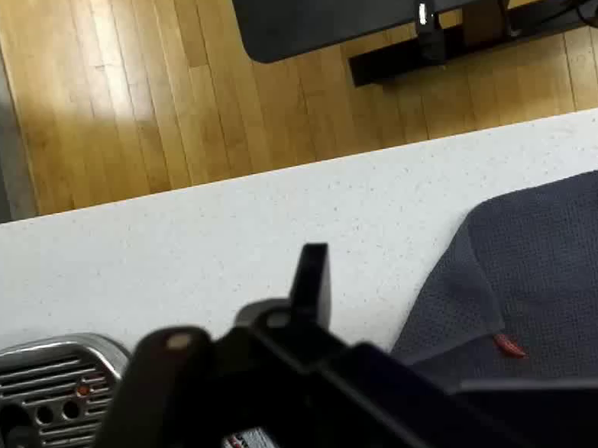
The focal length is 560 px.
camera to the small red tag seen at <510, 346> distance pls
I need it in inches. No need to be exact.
20 inches
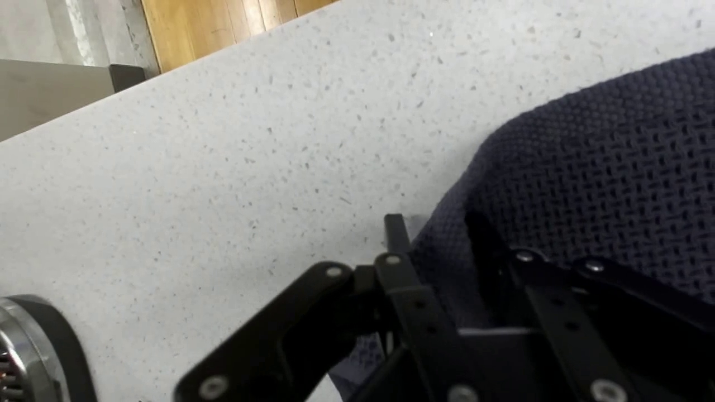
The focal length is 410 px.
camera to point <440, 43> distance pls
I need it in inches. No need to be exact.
7 inches
